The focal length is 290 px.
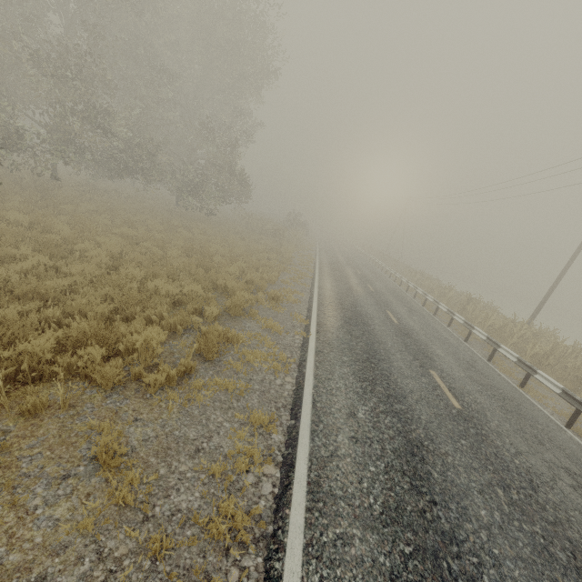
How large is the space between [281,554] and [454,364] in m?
8.81

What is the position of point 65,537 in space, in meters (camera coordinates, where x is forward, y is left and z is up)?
(2.67, 2.07, -2.27)

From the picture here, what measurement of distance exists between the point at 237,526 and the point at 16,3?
2557 centimetres

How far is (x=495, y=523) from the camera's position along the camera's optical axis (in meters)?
3.99

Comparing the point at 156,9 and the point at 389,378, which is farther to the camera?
the point at 156,9

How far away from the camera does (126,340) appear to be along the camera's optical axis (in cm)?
544

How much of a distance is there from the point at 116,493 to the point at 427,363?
855cm

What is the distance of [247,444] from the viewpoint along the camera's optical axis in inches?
170

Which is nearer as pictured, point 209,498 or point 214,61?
point 209,498

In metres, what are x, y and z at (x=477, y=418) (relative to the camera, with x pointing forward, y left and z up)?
(6.65, -4.27, -2.92)

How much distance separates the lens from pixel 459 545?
353 centimetres

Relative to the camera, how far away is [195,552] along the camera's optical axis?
2871 mm

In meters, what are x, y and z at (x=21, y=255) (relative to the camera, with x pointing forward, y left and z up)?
(7.50, 6.95, 0.90)

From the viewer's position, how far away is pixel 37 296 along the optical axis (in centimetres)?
596

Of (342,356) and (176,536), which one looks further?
(342,356)

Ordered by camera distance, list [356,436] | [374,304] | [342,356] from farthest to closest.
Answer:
[374,304] > [342,356] > [356,436]

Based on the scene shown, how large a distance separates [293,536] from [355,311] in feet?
32.0

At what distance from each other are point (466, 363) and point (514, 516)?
6.90m

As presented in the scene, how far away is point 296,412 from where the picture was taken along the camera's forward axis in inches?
204

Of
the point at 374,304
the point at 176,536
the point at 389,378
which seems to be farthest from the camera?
the point at 374,304

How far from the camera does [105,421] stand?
12.9ft

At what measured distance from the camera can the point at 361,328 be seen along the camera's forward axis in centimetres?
1038

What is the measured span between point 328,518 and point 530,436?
6027 mm
